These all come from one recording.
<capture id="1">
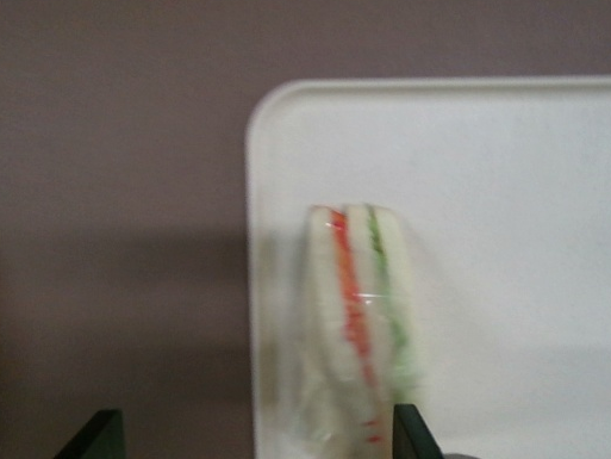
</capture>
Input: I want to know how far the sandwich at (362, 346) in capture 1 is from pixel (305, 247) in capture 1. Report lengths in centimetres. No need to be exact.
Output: 8 centimetres
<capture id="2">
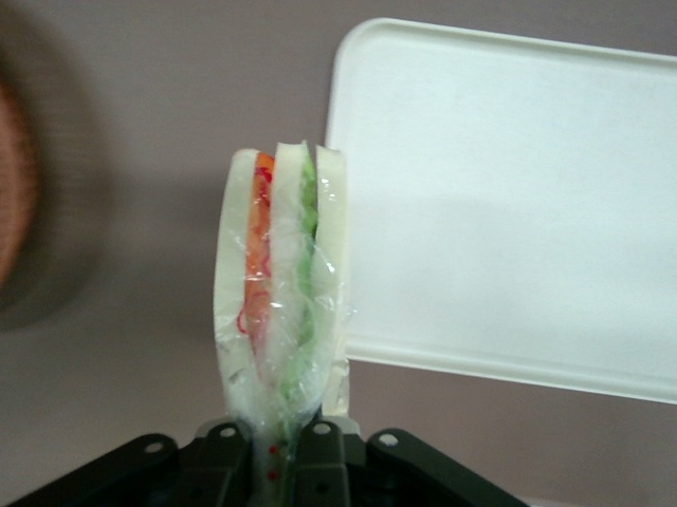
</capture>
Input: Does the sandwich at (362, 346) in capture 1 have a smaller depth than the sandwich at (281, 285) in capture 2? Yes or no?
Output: no
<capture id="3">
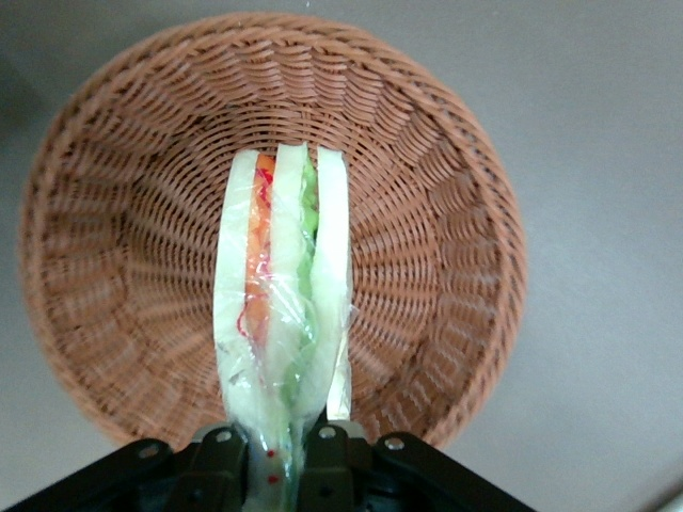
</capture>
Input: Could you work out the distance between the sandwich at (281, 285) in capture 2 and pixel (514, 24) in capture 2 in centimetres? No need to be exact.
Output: 27 centimetres
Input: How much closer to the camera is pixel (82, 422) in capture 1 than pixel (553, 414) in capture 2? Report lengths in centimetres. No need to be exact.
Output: 7 centimetres
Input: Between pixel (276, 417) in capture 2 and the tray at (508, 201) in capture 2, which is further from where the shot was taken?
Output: the tray at (508, 201) in capture 2
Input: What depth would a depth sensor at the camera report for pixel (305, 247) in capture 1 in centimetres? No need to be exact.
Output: 28 centimetres
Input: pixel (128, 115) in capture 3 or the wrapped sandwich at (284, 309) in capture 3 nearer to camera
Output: the wrapped sandwich at (284, 309) in capture 3
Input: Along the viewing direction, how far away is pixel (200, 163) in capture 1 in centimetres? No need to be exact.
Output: 28 centimetres
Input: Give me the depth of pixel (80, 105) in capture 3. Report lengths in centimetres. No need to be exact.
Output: 21 centimetres
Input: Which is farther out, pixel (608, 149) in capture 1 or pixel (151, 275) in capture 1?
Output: pixel (151, 275) in capture 1
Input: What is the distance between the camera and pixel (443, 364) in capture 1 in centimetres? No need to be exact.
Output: 27 centimetres
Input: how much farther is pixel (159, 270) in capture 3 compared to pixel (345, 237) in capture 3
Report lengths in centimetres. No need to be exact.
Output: 13 centimetres
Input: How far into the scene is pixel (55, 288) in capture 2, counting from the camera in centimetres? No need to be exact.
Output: 36 centimetres
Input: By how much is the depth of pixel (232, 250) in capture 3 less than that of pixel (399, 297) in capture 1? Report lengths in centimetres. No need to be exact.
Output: 10 centimetres
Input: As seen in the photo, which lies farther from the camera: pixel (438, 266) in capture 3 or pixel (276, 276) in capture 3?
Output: pixel (438, 266) in capture 3
